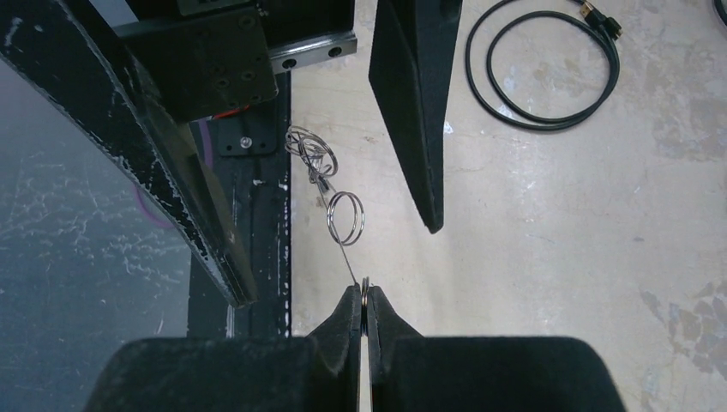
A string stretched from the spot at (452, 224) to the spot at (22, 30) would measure 37 cm.
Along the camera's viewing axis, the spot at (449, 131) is 42 cm out.
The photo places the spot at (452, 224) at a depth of 40 cm.
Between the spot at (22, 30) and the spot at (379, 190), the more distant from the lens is the spot at (379, 190).
